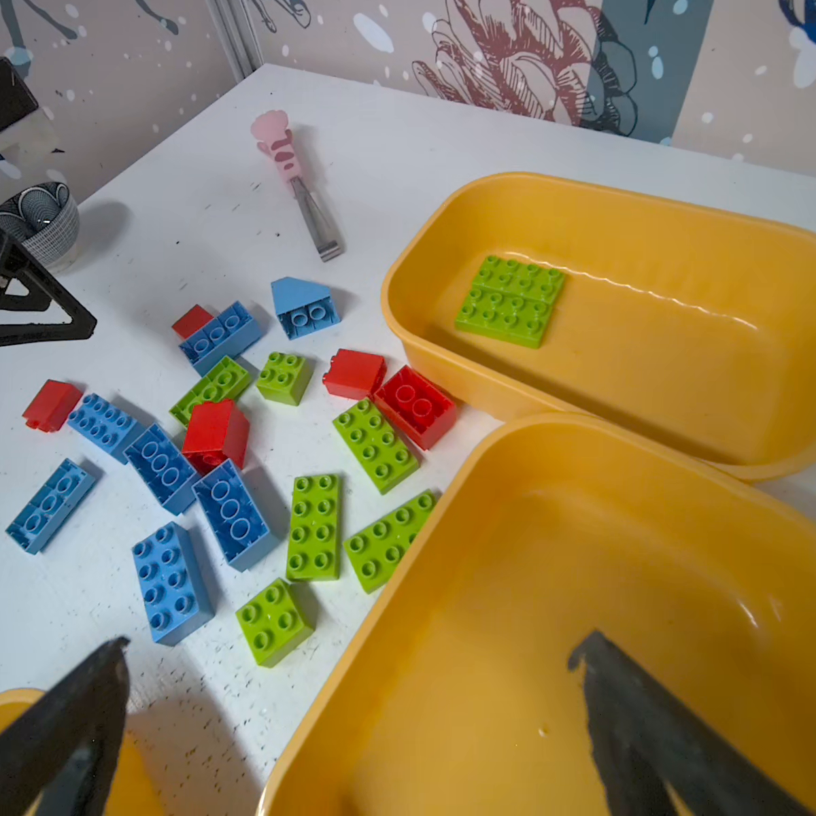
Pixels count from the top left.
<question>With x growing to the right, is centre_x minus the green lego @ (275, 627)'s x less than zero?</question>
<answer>no</answer>
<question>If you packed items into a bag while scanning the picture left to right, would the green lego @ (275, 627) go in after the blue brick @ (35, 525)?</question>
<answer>yes</answer>
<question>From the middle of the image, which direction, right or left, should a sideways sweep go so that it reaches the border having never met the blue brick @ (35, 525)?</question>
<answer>right</answer>
